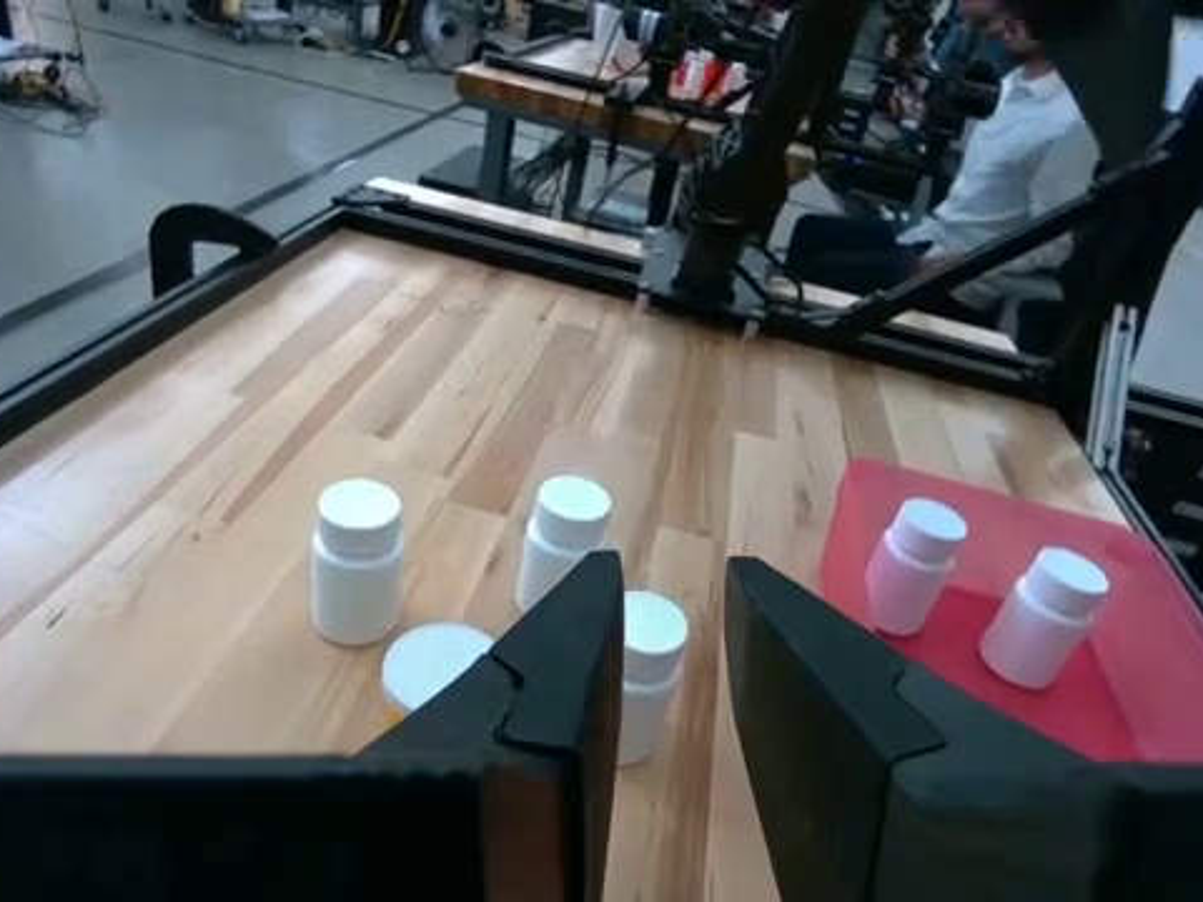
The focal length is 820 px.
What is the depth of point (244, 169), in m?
3.27
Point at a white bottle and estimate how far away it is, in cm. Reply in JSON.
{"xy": [1041, 625], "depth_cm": 42.0}
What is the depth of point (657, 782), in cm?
34.9
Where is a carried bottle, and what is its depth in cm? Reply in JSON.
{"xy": [913, 559], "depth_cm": 43.4}
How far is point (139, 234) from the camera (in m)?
2.60
